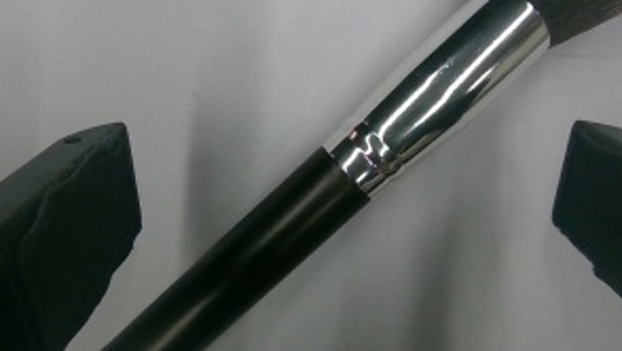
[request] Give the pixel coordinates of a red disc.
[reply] red disc not found
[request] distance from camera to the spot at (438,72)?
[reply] roughly 9.5 cm
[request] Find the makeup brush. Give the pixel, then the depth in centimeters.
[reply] (331,176), 9.9 cm
